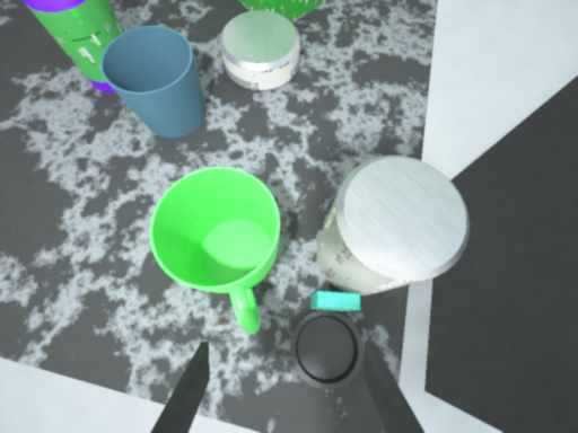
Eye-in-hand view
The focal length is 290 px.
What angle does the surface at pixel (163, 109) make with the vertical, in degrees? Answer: 5
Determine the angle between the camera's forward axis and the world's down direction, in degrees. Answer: 20
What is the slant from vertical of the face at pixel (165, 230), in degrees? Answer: 2
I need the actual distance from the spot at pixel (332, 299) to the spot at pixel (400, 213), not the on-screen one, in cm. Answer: 7.8
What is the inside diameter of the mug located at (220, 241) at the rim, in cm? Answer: 7.6
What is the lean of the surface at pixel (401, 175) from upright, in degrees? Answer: 90
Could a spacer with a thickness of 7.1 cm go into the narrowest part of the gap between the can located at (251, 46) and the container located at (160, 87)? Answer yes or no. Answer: no
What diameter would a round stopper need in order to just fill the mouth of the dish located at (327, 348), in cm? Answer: 4.9
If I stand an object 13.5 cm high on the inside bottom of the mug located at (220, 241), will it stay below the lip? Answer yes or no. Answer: no
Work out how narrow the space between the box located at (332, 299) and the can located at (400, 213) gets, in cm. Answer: 0.4
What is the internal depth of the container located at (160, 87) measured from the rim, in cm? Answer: 6.4
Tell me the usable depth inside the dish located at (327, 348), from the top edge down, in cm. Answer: 0.8
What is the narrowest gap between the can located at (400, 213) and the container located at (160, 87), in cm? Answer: 16.5
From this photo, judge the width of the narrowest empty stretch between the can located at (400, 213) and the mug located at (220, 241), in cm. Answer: 3.2
